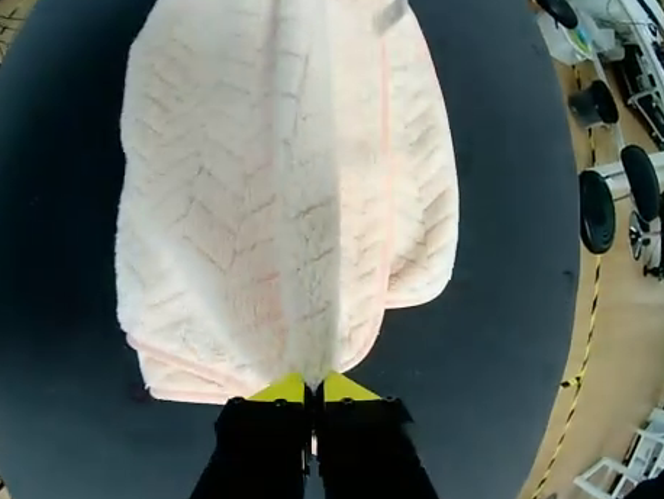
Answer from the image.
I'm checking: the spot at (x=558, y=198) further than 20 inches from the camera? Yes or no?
No
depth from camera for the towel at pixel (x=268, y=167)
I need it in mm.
157 millimetres
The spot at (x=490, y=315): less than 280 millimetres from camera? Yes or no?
Yes
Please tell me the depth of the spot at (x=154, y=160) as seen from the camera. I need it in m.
0.157 metres
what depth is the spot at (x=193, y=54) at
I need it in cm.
16.3 centimetres
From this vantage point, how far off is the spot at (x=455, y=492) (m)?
0.214 metres
